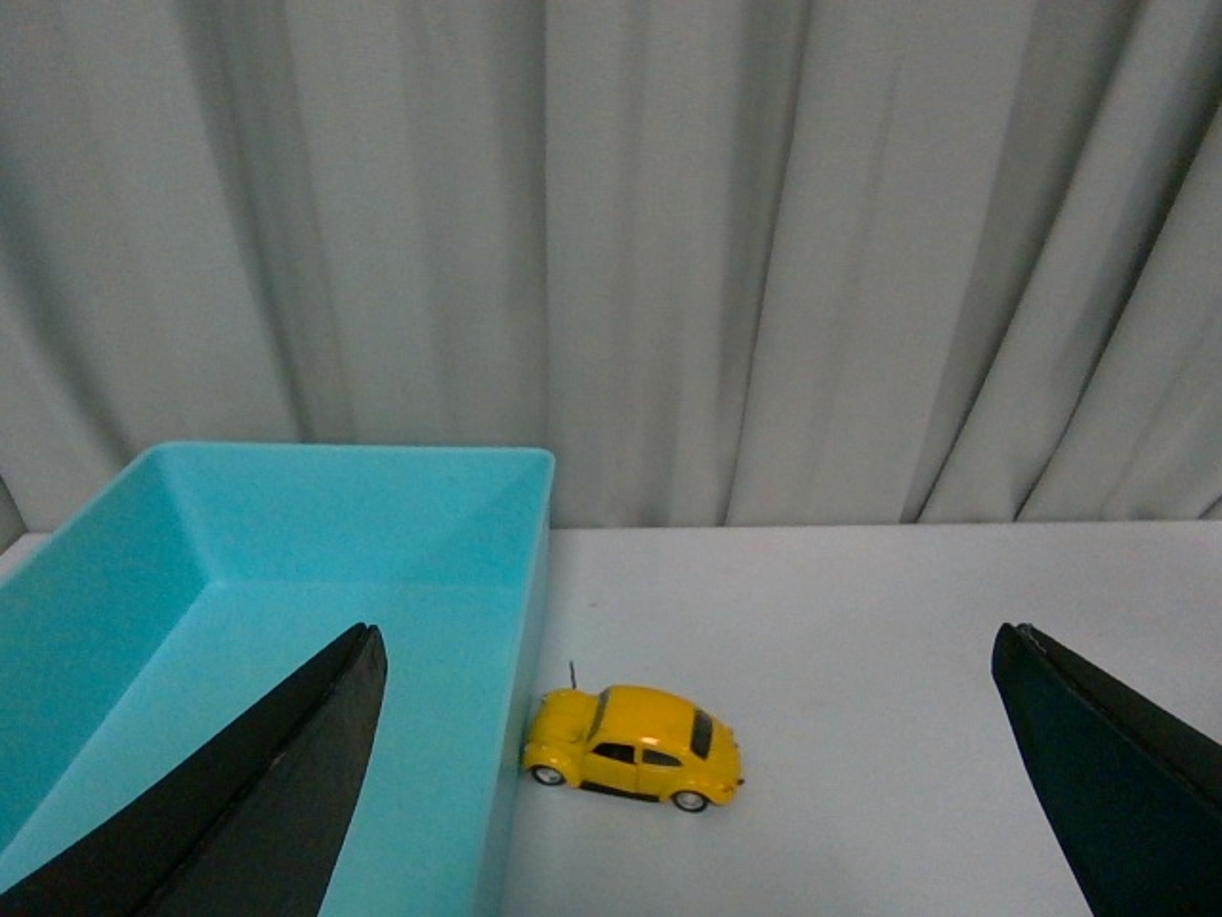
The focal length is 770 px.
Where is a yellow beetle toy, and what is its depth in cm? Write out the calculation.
Pixel: (634, 747)
Endpoints: (626, 796), (648, 687)
Span in the image = sqrt((648 - 626)^2 + (796 - 687)^2) = 111 px
True span ≈ 5.2 cm
Depth = focal length * true span / span in the image = 770 * 5.2 / 111 = 36.1 cm
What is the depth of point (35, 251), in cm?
43.1
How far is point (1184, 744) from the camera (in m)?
0.076
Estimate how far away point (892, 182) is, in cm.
40.9
